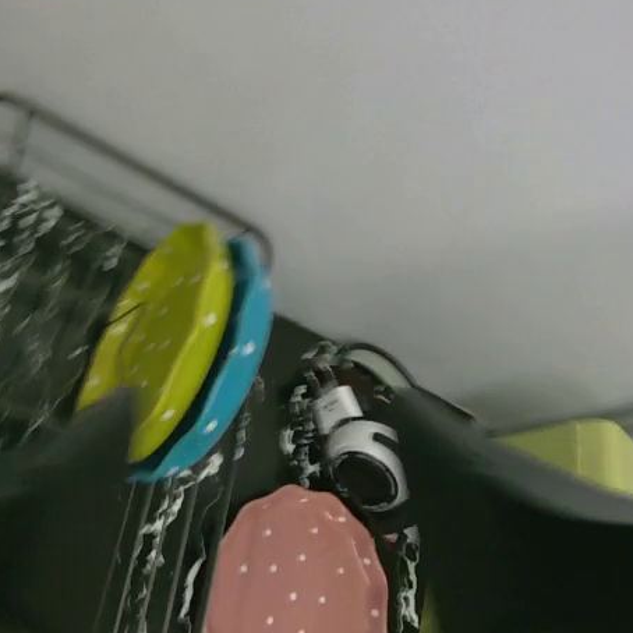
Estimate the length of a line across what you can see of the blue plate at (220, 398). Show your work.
Real size ≈ 14.9 cm
Opposite edges: (171, 474), (262, 263)
Apparent size = √((262 − 171)² + (474 − 263)²) = 230 px
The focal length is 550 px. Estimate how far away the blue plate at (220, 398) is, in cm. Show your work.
Depth = focal length × real size ÷ apparent size = 550 × 14.9 ÷ 230 = 35.6 cm
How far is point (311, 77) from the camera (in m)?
0.354
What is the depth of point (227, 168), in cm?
43.8
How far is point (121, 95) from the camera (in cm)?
39.7
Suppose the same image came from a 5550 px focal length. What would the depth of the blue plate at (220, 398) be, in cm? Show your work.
Depth = focal length × real size ÷ apparent size = 5550 × 14.9 ÷ 230 = 359.5 cm
